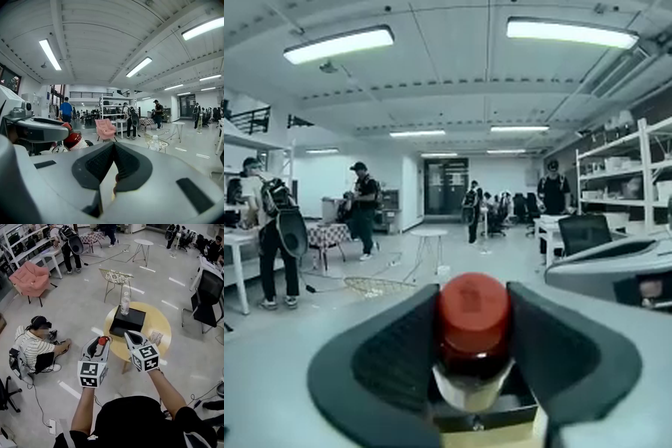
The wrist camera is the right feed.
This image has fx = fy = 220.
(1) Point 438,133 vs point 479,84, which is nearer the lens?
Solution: That's point 479,84.
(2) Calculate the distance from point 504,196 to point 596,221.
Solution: Around 11.0 ft.
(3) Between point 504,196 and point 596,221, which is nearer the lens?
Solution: That's point 596,221.
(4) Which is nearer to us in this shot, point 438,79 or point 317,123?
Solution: Point 438,79 is closest.
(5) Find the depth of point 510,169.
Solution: Estimated at 16.4 ft.
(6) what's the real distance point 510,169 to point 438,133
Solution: Close to 6.1 ft.
